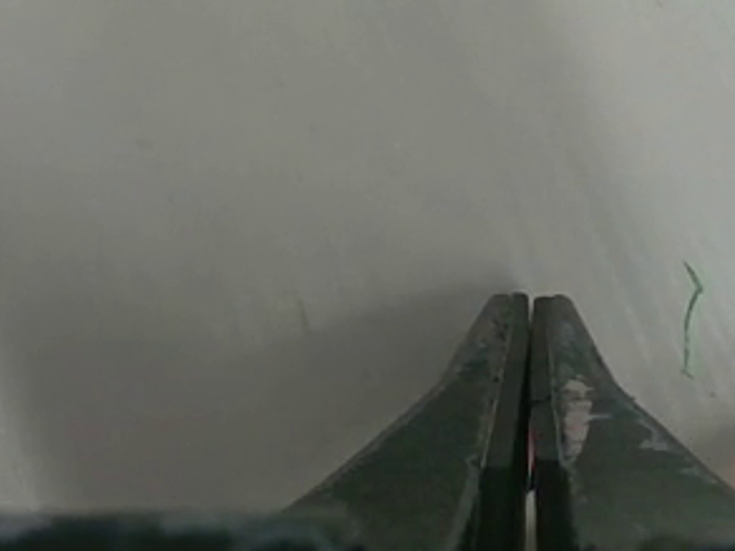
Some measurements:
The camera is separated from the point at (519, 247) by 15.1 cm.
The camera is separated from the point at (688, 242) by 15.8 cm.
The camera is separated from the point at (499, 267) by 15.0 cm.
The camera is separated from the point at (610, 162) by 15.5 cm.
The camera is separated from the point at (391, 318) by 14.6 cm.
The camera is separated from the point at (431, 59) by 14.9 cm.
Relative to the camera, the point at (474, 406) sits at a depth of 10.1 cm.
